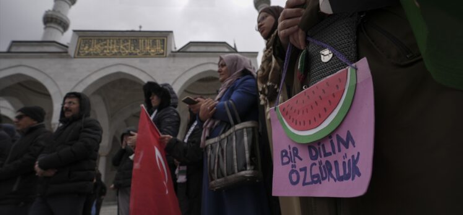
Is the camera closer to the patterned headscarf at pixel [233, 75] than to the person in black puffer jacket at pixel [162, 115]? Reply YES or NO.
YES
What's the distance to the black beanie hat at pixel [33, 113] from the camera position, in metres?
That's 2.792 m.
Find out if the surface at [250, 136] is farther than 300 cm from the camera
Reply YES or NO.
NO
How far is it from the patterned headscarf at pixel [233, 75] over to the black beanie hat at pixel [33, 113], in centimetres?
approx 206.2 cm
